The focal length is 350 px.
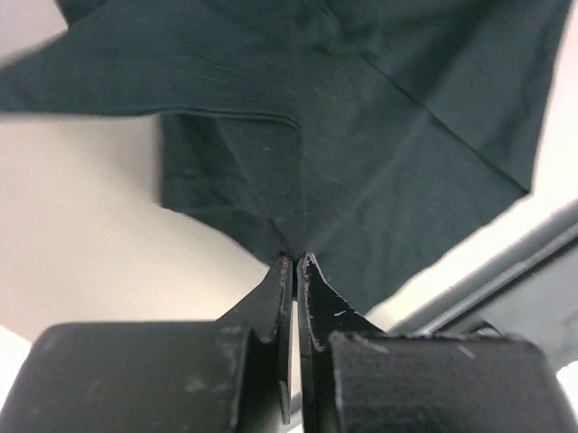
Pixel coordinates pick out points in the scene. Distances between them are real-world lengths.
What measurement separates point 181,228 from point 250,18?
0.17 meters

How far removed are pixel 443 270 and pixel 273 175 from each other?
170mm

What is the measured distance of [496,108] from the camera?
0.796 feet

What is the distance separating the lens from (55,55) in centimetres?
21.5

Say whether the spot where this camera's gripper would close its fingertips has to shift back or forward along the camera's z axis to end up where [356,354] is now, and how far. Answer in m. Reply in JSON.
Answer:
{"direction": "back", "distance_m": 0.117}

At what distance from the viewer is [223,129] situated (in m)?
0.24

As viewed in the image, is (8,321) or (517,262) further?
(8,321)

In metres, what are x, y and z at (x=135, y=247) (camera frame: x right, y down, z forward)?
(-0.134, 0.026, 0.297)

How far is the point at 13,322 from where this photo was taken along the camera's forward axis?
0.34m

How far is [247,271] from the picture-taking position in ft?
1.00

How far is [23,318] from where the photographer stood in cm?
33.4

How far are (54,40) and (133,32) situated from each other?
65 millimetres

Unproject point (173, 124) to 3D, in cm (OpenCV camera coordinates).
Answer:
(-8.5, -6.5, 24.9)

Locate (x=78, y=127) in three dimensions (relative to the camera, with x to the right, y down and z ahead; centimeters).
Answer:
(-15.7, -6.5, 25.4)

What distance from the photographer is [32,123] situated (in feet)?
0.83

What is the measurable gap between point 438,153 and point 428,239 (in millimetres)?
72

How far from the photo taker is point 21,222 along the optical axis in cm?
28.8

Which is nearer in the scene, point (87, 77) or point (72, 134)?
point (87, 77)

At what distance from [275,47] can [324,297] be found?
6.91 inches

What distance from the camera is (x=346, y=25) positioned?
222 mm

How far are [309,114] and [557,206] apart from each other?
0.21 m

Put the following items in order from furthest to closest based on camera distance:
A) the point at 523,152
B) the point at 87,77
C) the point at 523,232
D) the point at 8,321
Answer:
the point at 8,321 → the point at 523,232 → the point at 523,152 → the point at 87,77

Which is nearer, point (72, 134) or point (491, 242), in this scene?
point (72, 134)

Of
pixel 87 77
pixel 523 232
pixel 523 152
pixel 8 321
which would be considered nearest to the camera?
pixel 87 77

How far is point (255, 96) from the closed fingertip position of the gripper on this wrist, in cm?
12.4

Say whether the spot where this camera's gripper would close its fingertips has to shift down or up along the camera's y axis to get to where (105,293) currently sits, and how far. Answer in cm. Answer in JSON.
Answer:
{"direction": "down", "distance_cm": 5.1}

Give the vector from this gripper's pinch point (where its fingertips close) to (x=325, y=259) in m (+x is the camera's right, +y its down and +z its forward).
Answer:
(0.026, 0.016, 0.149)
